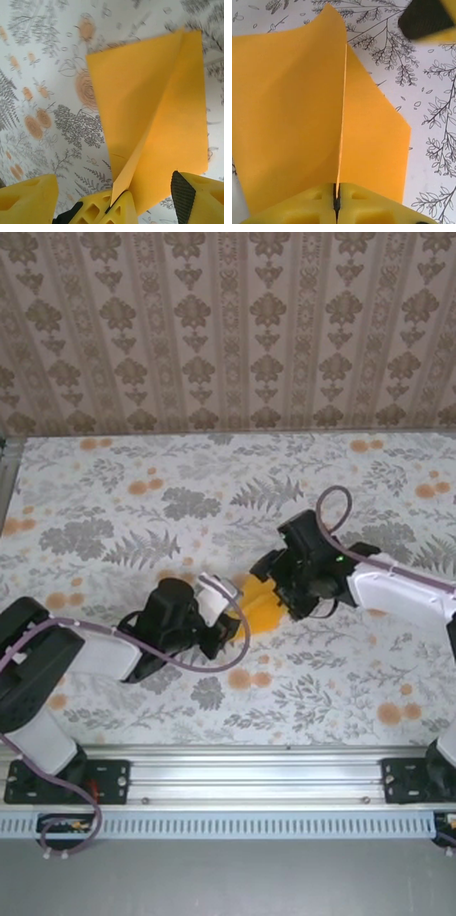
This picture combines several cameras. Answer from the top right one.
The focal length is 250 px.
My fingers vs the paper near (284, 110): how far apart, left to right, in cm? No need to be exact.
left by 3 centimeters
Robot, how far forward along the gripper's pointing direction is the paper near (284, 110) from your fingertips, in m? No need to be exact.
0.06 meters
